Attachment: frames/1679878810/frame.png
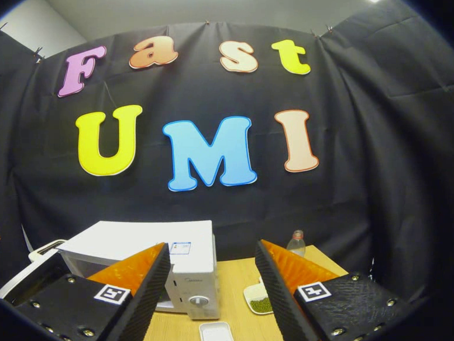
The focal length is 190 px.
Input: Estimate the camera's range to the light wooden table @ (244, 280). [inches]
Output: 20.8in.
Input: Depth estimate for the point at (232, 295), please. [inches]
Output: 17.7in.
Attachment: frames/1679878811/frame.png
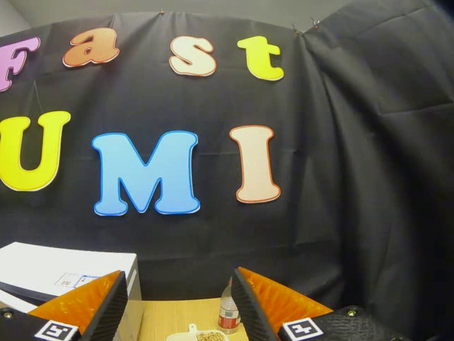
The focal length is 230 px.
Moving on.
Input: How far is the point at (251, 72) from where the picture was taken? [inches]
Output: 32.7in.
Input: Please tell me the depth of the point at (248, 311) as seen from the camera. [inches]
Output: 4.0in.
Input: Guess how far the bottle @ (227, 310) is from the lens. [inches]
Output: 17.8in.
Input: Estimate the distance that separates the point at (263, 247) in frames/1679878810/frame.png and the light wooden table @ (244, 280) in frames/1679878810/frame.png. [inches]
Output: 20.7in.
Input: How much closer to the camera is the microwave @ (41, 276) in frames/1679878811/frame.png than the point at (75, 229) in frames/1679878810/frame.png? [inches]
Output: 11.0in.
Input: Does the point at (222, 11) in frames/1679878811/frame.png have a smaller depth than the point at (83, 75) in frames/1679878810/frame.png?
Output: No.
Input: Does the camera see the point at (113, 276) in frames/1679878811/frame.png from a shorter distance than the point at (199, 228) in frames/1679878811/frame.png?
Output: Yes.
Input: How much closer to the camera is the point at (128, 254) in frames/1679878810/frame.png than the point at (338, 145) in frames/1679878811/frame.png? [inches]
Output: 19.3in.
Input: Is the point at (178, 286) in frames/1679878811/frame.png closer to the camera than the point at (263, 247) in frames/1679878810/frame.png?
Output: No.
